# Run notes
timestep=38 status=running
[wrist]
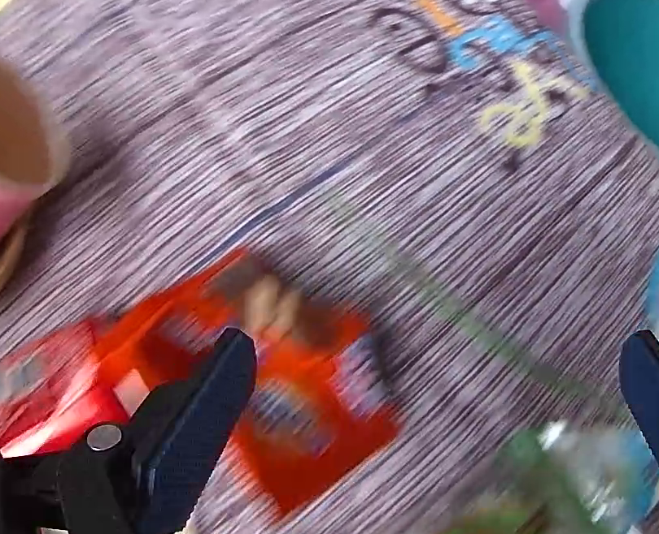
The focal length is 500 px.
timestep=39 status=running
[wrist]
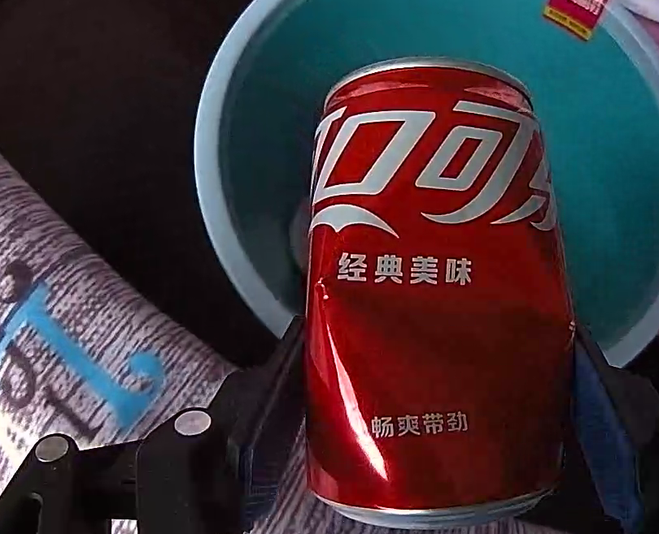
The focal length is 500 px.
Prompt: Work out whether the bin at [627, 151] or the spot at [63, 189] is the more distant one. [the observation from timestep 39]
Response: The spot at [63, 189]

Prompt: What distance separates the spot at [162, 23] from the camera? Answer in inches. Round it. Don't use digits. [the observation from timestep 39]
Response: Twenty-nine inches

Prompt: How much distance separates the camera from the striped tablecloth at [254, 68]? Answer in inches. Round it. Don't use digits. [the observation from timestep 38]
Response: Ten inches

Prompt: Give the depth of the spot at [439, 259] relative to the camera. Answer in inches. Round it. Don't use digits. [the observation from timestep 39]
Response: Four inches

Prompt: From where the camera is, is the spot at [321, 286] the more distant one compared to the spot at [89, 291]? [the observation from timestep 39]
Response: No

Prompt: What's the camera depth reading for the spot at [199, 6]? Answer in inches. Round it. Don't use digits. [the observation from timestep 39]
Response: Twenty-nine inches

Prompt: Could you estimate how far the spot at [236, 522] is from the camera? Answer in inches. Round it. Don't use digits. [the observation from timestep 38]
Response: Seven inches

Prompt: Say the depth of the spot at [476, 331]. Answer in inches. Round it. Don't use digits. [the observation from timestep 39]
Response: Three inches

